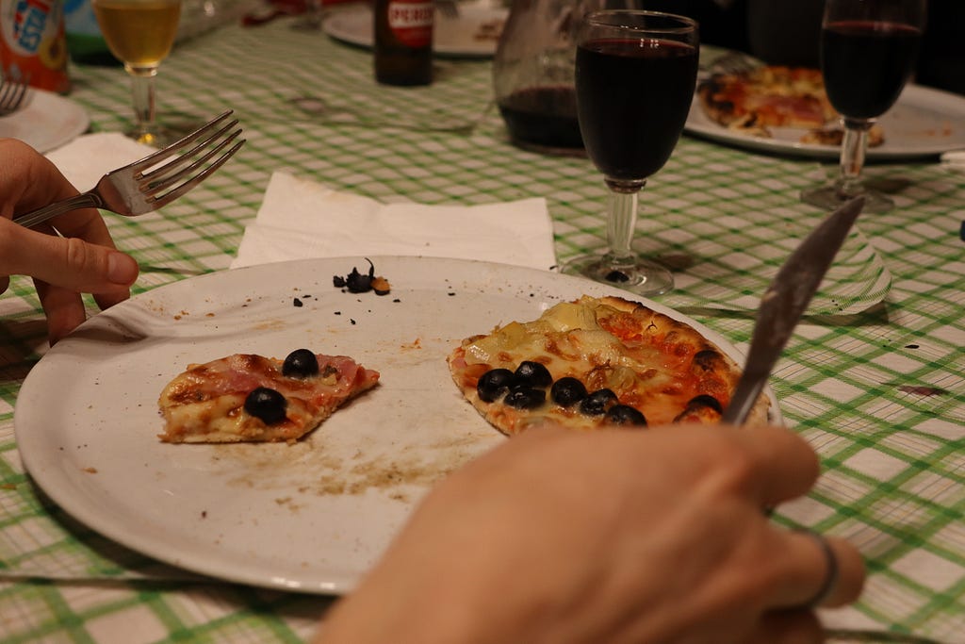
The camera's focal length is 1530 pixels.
### Okay, how far behind the background plate with pizza near <275, 483> does the wine glass with red wine near <632, 123> sit?
A: 281 mm
B: 184 mm
B: 184 mm

### Okay, how far behind the dinner knife near <789, 305> does the folded napkin near <391, 227> sit?
A: 91 mm
B: 51 mm
C: 163 mm
D: 294 mm
D: 294 mm

### So how far away from us is the stainless steel fork near <153, 175> in this picture?
A: 728 mm
B: 156 mm
C: 337 mm
D: 72 mm
A: 728 mm

### Compared with the partially eaten pizza slice near <596, 369>, is the surface at <655, 282> closer to the camera?
A: Yes
B: No
B: No

### Q: distance between the partially eaten pizza slice near <596, 369> and the folded napkin near <391, 227>?
A: 398 mm
B: 235 mm
B: 235 mm

### Compute the depth of the surface at <212, 327> in camera coordinates.
A: 705 mm
B: 487 mm
A: 705 mm

### What is the depth value of the surface at <436, 271>?
A: 766 mm
B: 356 mm
C: 1651 mm
D: 3557 mm
A: 766 mm

### Camera-to-surface at <647, 101> range?
A: 769 mm
B: 406 mm
C: 215 mm
D: 1456 mm
A: 769 mm

